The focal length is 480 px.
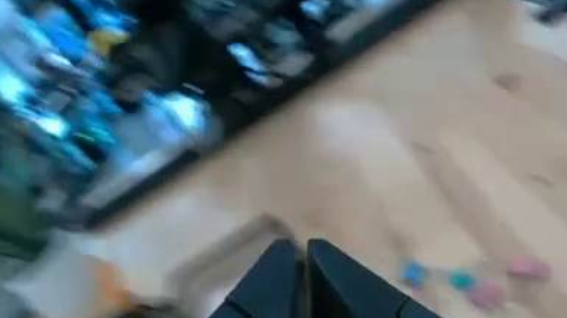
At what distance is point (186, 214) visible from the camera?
2.012 feet

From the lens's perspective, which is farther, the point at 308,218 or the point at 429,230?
the point at 308,218

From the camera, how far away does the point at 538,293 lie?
10.24 inches

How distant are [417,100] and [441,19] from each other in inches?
7.40

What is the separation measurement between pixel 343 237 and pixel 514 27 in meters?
0.293

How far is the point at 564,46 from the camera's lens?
1.401 feet

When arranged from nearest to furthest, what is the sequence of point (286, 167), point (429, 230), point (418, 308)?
point (418, 308), point (429, 230), point (286, 167)

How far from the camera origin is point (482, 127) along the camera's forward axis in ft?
1.320

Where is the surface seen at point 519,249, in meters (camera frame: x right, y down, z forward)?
(0.139, 0.054, 0.289)

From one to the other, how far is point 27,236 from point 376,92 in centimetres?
45.1

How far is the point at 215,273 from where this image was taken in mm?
454

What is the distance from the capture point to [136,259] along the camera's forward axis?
1.947 ft

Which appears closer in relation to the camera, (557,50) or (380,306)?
(380,306)

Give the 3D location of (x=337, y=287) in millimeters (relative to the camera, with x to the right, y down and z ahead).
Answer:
(9, 22, 80)

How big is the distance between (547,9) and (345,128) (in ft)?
0.740

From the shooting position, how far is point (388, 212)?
38.6 centimetres

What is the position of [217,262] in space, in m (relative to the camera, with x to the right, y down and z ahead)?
(-0.066, 0.103, 0.466)

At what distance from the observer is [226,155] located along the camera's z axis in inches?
27.41

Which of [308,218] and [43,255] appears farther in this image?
[43,255]

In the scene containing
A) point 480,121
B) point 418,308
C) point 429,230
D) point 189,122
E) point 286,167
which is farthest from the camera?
point 189,122

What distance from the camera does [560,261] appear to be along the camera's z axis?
0.268 metres

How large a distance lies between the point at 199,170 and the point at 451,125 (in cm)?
39.8

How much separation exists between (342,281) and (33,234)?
1.884ft
